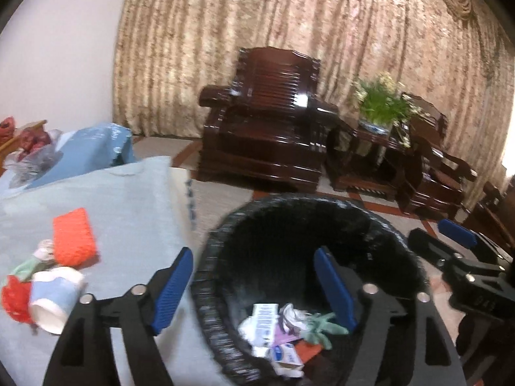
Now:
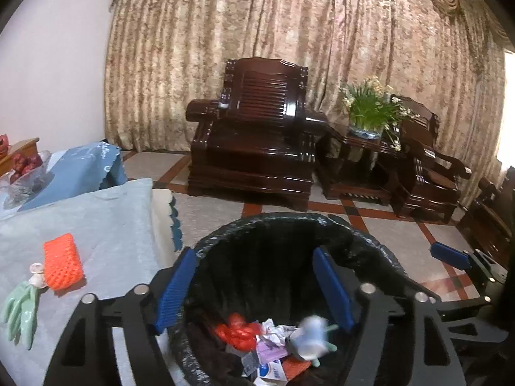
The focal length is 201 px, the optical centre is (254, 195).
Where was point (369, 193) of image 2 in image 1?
[375, 188]
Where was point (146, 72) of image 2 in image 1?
[157, 57]
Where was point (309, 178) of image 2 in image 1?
[319, 169]
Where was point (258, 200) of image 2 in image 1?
[267, 187]
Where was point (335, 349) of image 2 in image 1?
[346, 332]
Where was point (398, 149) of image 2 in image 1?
[407, 145]
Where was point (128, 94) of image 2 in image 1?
[138, 79]
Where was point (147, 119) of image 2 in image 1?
[156, 104]
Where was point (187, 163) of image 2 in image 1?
[197, 148]
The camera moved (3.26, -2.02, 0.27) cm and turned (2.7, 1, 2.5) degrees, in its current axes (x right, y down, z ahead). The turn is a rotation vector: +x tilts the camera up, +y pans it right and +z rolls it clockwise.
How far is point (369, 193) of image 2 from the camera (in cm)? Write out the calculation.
In image 1: (375, 188)
Lens distortion: too large to triangulate
Depth ≈ 140.7 cm
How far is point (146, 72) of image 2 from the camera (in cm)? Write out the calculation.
In image 1: (157, 57)
Lens distortion: too large to triangulate
Depth ≈ 156.4 cm
